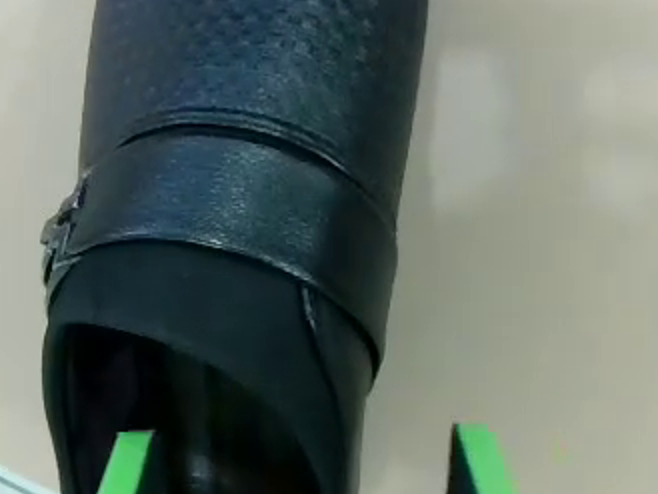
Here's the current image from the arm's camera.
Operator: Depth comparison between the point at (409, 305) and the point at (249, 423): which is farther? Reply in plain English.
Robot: I think the point at (409, 305).
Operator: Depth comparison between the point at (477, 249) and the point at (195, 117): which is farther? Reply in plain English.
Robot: I think the point at (477, 249).
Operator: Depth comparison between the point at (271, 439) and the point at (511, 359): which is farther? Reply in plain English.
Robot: I think the point at (511, 359).
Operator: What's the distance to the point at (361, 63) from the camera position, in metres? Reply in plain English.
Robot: 0.145 m, roughly.
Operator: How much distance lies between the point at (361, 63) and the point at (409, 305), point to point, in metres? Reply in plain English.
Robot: I get 0.089 m.
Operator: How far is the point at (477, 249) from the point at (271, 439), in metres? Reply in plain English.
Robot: Straight line: 0.095 m.
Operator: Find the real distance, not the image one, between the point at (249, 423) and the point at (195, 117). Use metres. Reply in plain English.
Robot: I get 0.060 m.
